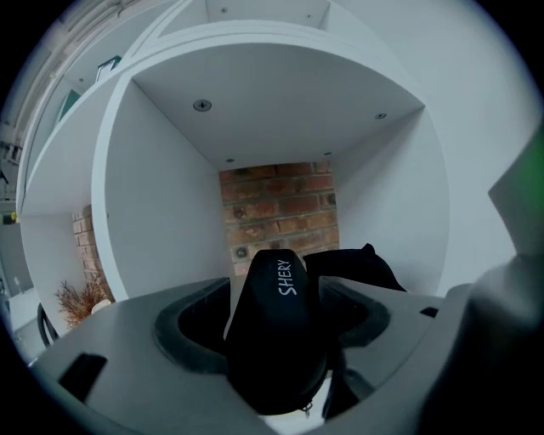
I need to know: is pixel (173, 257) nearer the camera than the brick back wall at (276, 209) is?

Yes

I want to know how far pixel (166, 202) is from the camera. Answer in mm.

Roughly 77 millimetres

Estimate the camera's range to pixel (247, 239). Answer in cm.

Roughly 34.9 centimetres

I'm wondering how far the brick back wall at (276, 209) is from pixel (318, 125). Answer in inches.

Roughly 9.8 inches

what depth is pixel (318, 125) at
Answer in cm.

Roughly 13.1 centimetres

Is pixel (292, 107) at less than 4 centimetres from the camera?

No

